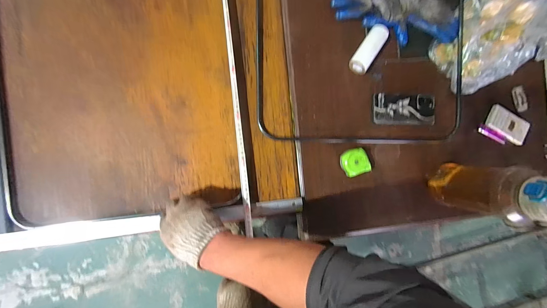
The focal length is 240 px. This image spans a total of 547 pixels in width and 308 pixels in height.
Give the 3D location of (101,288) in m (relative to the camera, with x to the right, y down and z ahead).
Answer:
(-0.865, 0.674, 1.213)

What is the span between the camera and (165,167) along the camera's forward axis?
20.35 inches

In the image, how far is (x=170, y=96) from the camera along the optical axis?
1.707 feet

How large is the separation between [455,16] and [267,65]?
0.466 meters

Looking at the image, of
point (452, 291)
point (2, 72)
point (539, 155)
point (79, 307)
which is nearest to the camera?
point (2, 72)

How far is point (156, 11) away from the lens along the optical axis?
51.4 cm

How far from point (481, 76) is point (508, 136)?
0.183m

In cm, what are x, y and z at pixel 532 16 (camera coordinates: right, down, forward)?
(60.2, -32.0, 56.1)

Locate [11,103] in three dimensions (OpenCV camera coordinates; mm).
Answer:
(-532, -102, 489)

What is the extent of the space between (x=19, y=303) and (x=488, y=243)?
2.576 meters

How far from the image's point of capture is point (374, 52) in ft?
1.760

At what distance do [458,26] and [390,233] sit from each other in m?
1.155

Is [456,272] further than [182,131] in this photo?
Yes

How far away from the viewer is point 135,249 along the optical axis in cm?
121.7

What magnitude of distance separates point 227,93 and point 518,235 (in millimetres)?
1859

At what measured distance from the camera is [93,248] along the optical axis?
1.206 metres

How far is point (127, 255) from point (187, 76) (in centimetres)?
111.5

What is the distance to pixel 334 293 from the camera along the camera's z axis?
0.879 feet

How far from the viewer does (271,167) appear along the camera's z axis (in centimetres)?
54.6

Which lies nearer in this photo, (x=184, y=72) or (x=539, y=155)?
(x=184, y=72)

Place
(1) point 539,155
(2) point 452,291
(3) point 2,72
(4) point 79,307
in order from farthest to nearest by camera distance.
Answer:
1. (2) point 452,291
2. (4) point 79,307
3. (1) point 539,155
4. (3) point 2,72

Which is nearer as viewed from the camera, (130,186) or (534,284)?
(130,186)

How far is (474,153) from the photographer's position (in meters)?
0.602
